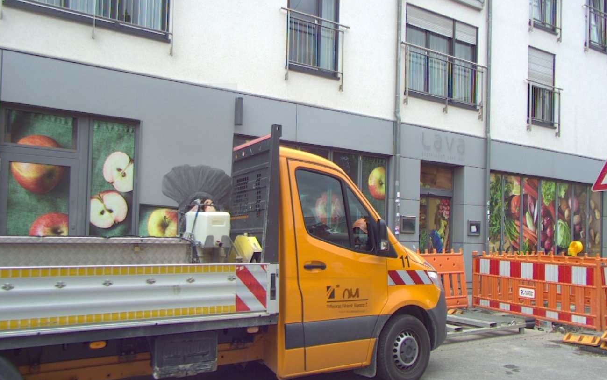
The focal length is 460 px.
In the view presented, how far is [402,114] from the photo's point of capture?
37.7ft

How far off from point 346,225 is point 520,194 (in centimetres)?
1127

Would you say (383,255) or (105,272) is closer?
(105,272)

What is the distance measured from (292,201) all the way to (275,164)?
344 mm

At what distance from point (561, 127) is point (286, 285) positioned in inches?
559

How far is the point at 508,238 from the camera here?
44.9 ft

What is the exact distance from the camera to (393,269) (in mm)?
4705

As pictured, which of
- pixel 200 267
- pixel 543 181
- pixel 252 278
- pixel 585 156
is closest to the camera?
pixel 200 267

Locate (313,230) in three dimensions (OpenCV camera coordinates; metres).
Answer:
(0.08, 0.35, 4.11)

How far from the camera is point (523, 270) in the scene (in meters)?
7.92

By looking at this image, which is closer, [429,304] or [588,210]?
[429,304]

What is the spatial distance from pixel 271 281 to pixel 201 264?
63 cm

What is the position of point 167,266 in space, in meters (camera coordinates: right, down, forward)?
(-1.00, 0.54, 3.27)

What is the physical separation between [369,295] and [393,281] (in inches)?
13.6

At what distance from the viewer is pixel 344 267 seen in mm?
4293

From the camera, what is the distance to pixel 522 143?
13.9 m

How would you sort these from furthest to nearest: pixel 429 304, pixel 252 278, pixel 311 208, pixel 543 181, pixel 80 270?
pixel 543 181 → pixel 429 304 → pixel 311 208 → pixel 252 278 → pixel 80 270

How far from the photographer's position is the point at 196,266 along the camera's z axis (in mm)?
3406

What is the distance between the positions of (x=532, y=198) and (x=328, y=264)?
39.4ft

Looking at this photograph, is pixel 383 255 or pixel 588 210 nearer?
pixel 383 255

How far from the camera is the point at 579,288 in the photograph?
9.32 m

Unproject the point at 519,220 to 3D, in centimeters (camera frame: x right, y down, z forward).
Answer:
(622, 86, 1397)

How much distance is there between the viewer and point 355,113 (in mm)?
10584
